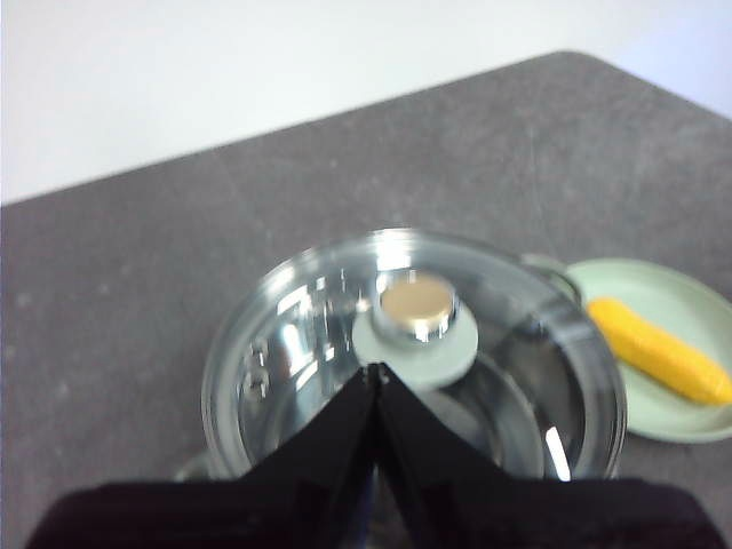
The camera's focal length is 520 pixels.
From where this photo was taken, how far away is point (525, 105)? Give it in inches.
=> Relative to the camera, point (525, 105) sits at a depth of 33.7in.
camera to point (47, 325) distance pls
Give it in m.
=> The range from the camera to point (47, 325) is 0.525m.
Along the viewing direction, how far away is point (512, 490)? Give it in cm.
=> Measured from the camera, point (512, 490) is 5.6cm away.
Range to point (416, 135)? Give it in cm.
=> The distance between the lens and point (416, 135) is 79.1cm.
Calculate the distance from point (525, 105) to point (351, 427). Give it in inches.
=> Point (351, 427) lies at a distance from point (525, 105) of about 33.8in.
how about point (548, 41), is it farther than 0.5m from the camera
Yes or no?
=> Yes
